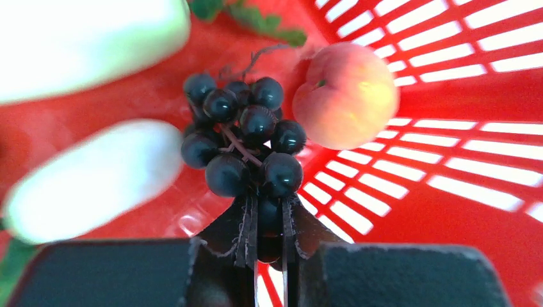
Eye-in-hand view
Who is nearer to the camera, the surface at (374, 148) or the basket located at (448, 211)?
basket located at (448, 211)

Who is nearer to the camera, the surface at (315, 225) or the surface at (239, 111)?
surface at (315, 225)

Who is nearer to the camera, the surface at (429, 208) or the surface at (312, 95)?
surface at (429, 208)

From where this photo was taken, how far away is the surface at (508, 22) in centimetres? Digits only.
13.1

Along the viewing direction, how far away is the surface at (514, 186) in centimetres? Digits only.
11.7

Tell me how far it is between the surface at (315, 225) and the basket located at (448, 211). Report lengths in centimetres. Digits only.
8.3

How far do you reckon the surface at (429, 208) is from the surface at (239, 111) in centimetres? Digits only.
10.9

